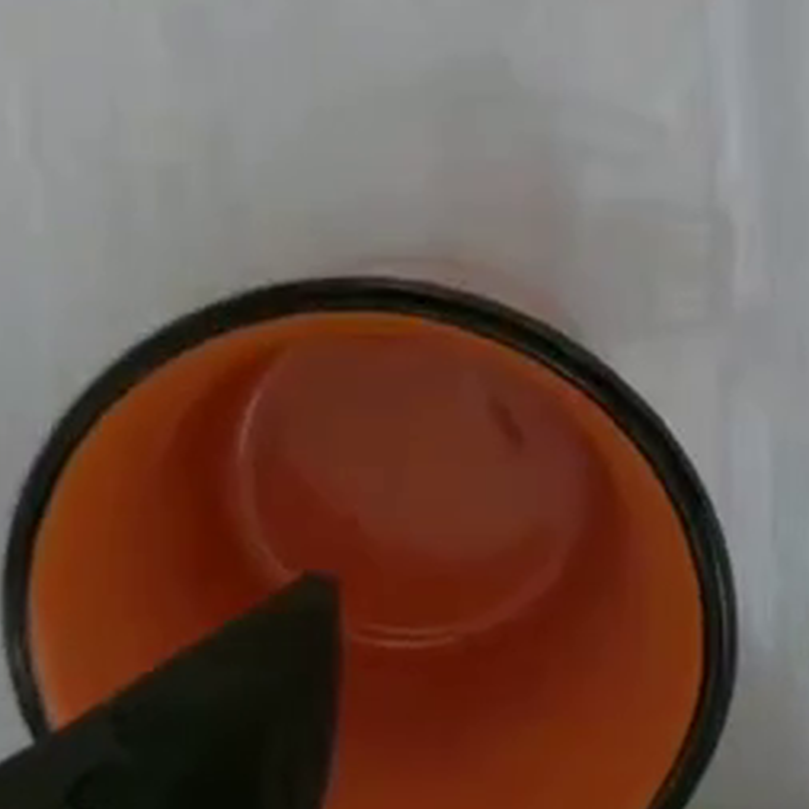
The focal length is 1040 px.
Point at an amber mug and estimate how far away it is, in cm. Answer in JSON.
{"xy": [366, 430], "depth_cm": 24.7}
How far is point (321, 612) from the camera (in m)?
0.096
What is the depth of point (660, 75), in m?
0.226
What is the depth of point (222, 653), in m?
0.085
